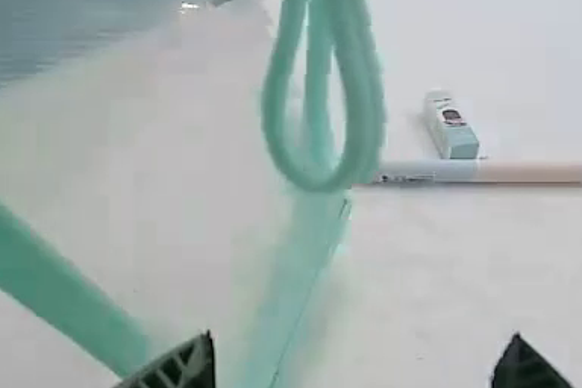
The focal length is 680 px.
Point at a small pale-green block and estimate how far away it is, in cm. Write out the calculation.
Position in the image: (452, 128)
Opposite edges: (430, 137), (464, 120)
Apparent size = sqrt((464 - 430)^2 + (137 - 120)^2) = 38 px
True size: about 2.2 cm
Distance = focal length * true size / apparent size = 680 * 2.2 / 38 = 39.4 cm
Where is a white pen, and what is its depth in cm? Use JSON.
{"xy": [490, 173], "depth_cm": 37.4}
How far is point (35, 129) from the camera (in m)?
0.449
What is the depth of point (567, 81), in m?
0.454
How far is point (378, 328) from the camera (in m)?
0.303
